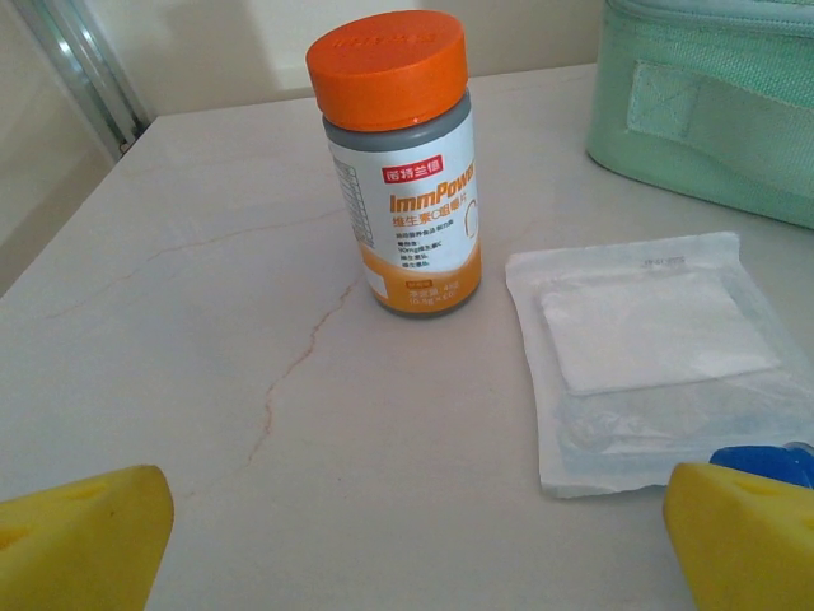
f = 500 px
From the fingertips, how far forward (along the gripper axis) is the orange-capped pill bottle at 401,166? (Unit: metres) around 0.096 m
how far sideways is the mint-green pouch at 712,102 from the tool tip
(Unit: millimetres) 125 mm right
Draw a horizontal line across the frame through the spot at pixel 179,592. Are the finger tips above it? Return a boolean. true
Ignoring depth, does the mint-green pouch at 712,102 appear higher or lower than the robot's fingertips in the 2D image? higher
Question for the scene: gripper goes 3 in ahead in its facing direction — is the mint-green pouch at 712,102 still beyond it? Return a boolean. true
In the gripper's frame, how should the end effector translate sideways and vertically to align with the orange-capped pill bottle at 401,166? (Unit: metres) 0.004 m left and 0.042 m up
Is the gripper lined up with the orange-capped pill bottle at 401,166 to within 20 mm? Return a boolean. false
